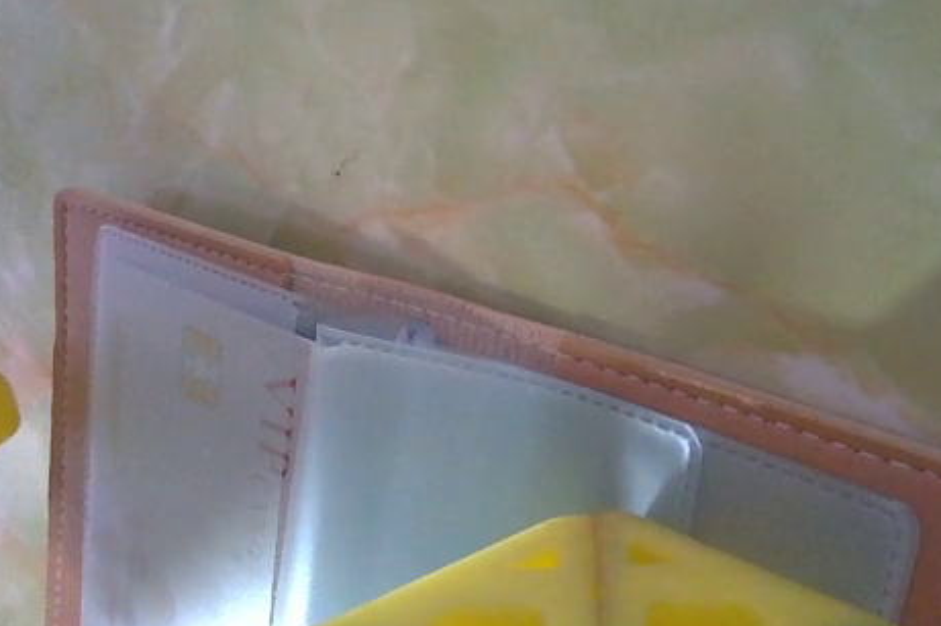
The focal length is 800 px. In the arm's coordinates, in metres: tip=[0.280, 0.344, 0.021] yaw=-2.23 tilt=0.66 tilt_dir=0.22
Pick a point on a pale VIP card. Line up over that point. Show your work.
Pale VIP card: at (199, 382)
Spot straight below the gripper: (623, 531)
Gap right in the picture ≈ -0.069 m
Gap up in the picture ≈ 0.015 m
Picture right, in the arm's axes = (cos(yaw), sin(yaw)) = (cos(-2.23), sin(-2.23)) = (-0.612, -0.790)
Picture up, in the arm's axes = (-sin(yaw), cos(yaw)) = (0.790, -0.612)
Move = gap right × picture right + gap up × picture up = -0.069 × (-0.612, -0.790) + 0.015 × (0.790, -0.612) = (0.054, 0.045) m
Target = tip + move = (0.280, 0.344) + (0.054, 0.045) = (0.334, 0.389) m
Distance to move = √(0.054² + 0.045²) = 0.070 m
Lined up before the move (within 0.02 m)? 0.070 ≥ 0.02, so no
